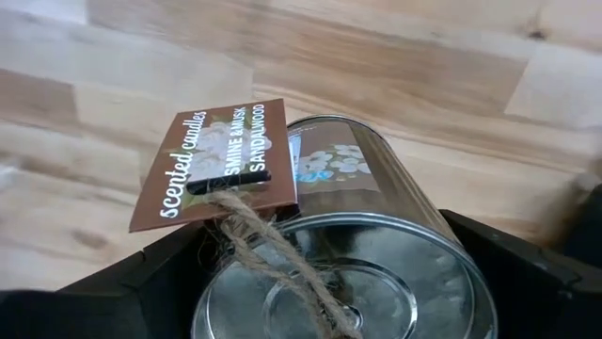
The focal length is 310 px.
Find the distance between the point at column 170, row 100 and the camera. Report lengths in millimeters.
229
Find the real distance, not the image one, between the point at column 578, row 153 and the scented-candle tin seen at column 357, row 264. Report lengths in millimeters.
223
How much further away from here is the point at column 578, row 153 than the scented-candle tin seen at column 357, row 264 (millimeters)?
133
In this picture, how far from the camera is the point at column 277, row 292 (millimeters)?
78
Can you tell how far the point at column 388, row 106 is from the camera (millimeters)?
215
Distance from the point at column 68, row 114 to the point at column 388, row 106 (millimeters)?
253
Can you see whether the point at column 293, row 216 or the point at column 486, row 140 is farther from the camera?
point at column 486, row 140
What depth would a depth sensor at the camera report for the point at column 68, row 114 (millimeters)?
244
